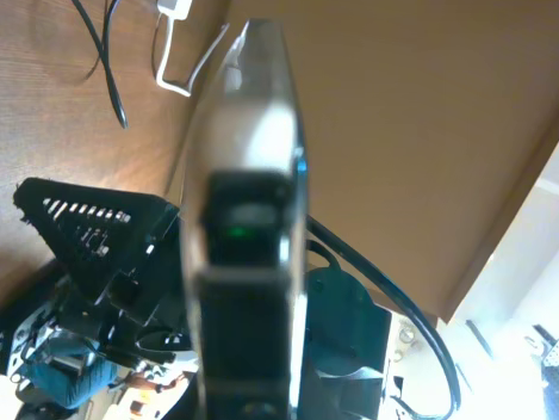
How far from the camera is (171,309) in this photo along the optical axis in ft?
0.787

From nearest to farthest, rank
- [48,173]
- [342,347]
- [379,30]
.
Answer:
[342,347] < [48,173] < [379,30]

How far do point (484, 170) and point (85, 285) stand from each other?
892mm

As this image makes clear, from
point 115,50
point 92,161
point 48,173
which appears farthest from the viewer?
point 92,161

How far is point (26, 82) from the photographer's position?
0.286 m

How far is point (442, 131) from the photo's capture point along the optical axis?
0.860 m

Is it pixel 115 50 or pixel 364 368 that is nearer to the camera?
pixel 364 368

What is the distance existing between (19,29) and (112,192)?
0.484 ft

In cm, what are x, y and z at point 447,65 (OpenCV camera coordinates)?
(35.4, -30.6, 82.5)

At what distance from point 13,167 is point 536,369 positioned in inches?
97.34

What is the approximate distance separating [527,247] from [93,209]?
2646mm

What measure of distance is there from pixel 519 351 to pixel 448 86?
6.657ft

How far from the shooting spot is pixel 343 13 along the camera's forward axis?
812 mm

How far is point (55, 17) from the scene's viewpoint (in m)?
0.289

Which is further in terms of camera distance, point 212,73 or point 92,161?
point 212,73

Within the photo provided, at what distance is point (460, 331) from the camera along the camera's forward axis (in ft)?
8.319

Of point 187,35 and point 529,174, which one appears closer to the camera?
point 187,35

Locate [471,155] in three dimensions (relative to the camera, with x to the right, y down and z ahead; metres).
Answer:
(0.425, -0.121, 0.872)

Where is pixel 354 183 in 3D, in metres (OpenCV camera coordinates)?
(0.172, -0.062, 0.903)

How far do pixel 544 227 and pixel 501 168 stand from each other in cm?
175.3

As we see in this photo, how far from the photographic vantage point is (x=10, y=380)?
1.290 feet

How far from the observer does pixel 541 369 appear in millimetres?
1997

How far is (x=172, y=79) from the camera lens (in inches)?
24.88
